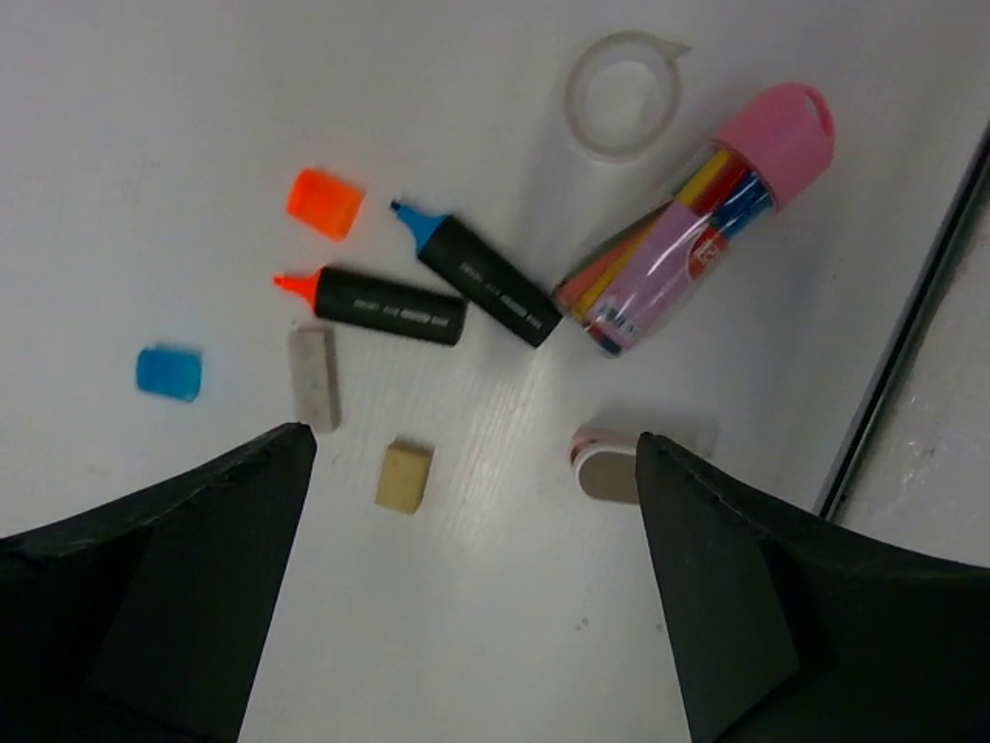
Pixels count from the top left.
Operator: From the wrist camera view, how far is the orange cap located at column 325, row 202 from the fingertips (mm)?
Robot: 198 mm
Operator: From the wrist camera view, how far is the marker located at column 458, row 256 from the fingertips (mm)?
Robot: 156 mm
